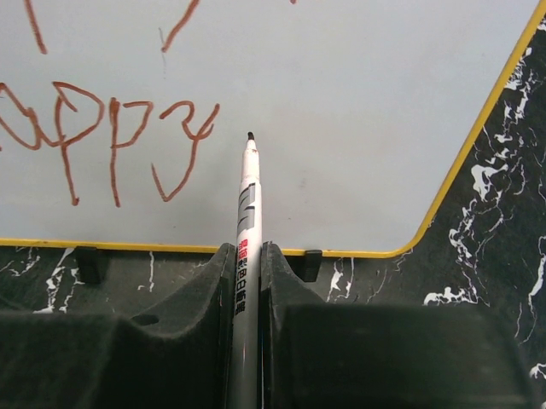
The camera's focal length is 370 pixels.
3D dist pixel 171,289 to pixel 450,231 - 0.26 m
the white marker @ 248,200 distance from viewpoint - 0.15 m
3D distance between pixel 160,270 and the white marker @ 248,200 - 0.16 m
